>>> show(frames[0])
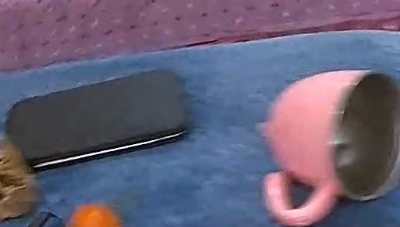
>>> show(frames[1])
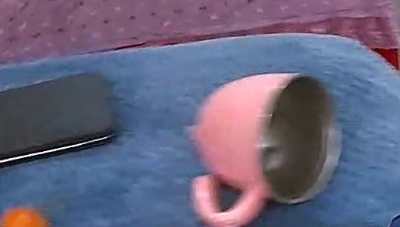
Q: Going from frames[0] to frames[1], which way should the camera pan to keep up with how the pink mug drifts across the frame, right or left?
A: left
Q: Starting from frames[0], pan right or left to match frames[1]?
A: right
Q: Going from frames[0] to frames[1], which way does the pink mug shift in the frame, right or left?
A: left
